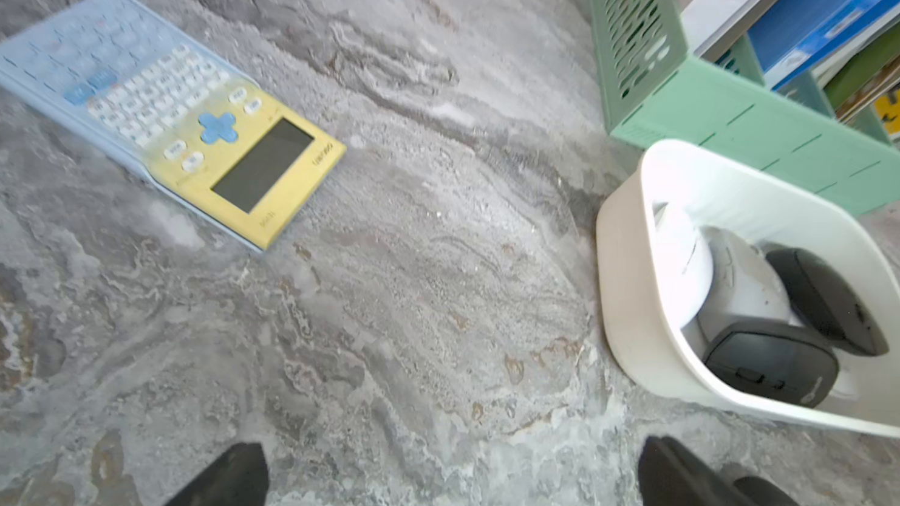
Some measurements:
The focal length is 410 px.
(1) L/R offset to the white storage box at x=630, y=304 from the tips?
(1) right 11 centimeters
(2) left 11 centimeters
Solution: (1) right 11 centimeters
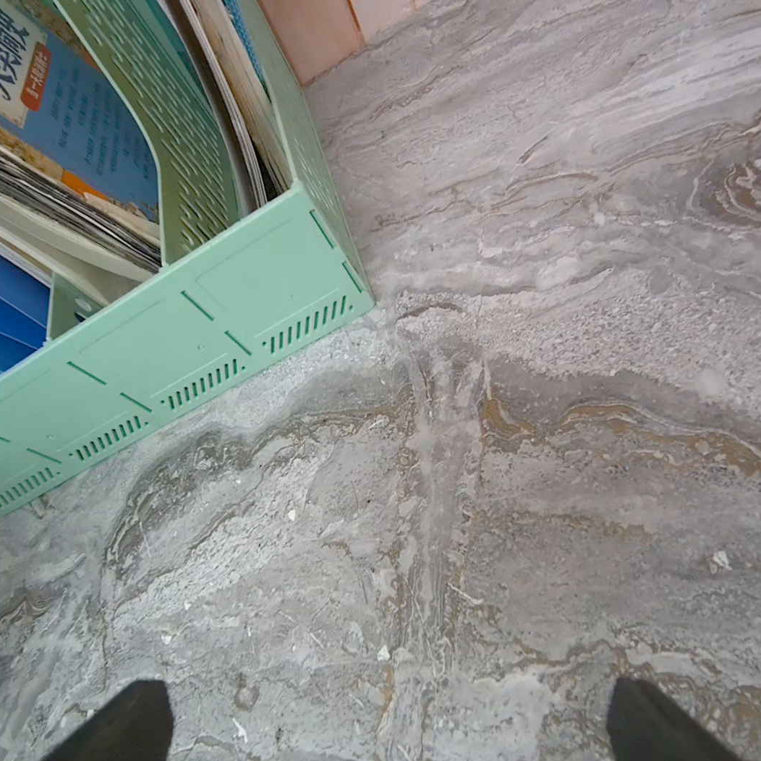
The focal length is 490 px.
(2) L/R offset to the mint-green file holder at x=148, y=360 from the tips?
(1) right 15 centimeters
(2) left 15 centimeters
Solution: (2) left 15 centimeters
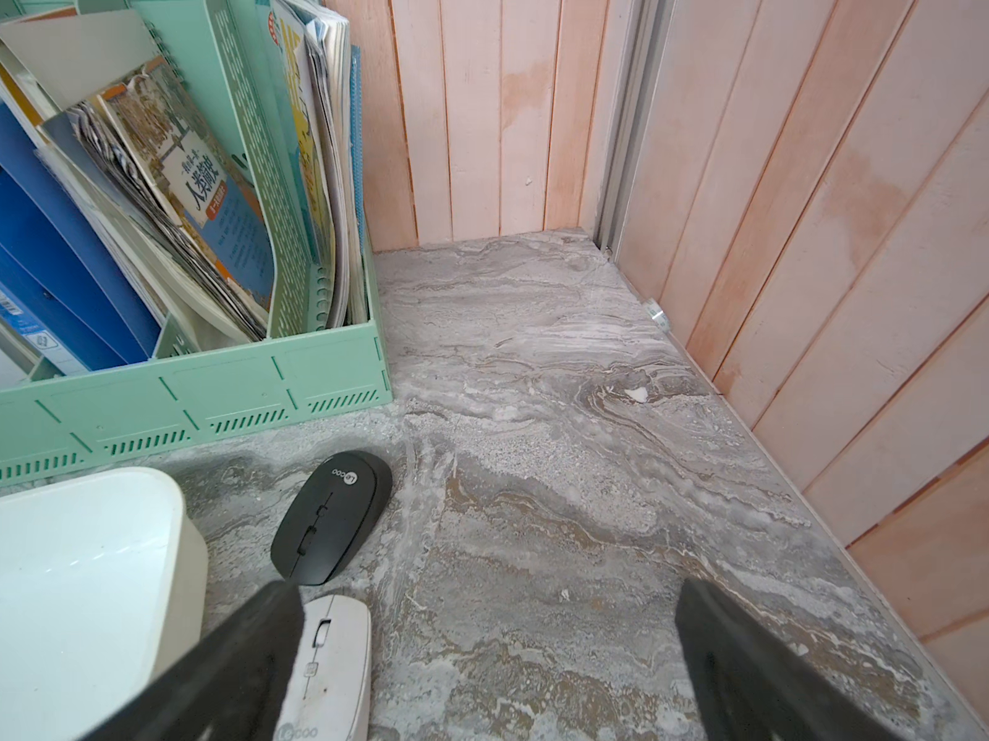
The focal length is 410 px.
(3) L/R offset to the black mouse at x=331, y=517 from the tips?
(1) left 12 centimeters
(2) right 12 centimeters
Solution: (1) left 12 centimeters
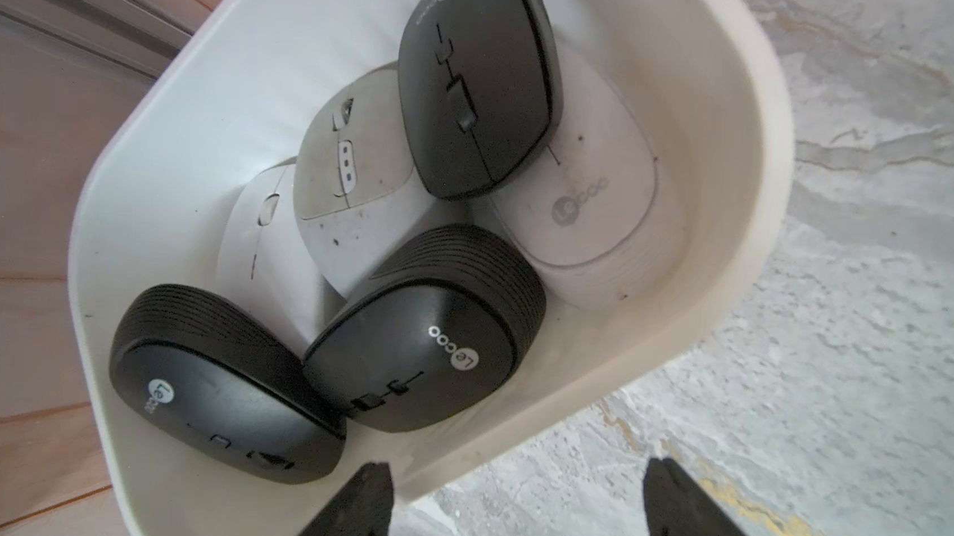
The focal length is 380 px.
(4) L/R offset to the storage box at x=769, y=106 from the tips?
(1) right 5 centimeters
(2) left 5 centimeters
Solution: (1) right 5 centimeters
